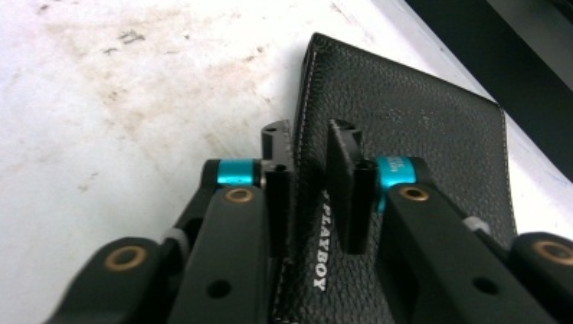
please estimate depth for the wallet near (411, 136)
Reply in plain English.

Looking through the camera, the wallet near (411, 136) is about 12.7 centimeters away.

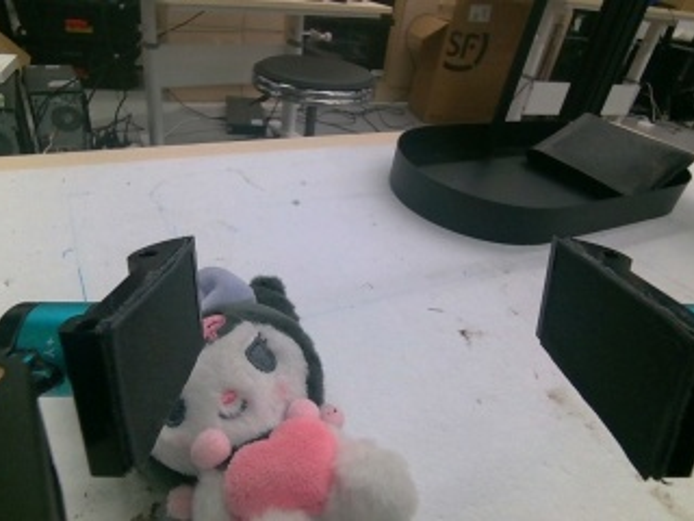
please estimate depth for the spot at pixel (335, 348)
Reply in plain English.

Looking through the camera, the spot at pixel (335, 348) is about 22.0 centimeters away.

